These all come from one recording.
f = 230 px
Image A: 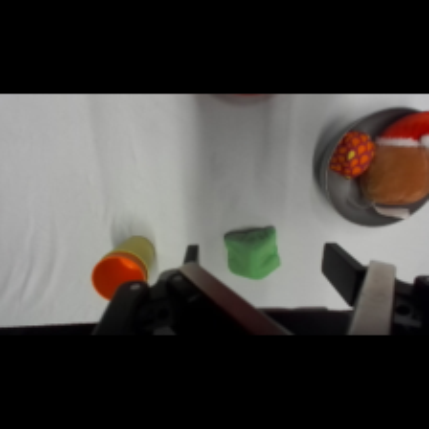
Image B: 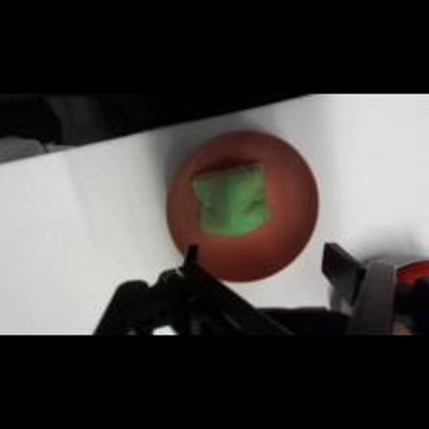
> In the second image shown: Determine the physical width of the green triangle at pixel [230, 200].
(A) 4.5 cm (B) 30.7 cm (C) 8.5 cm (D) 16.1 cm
C
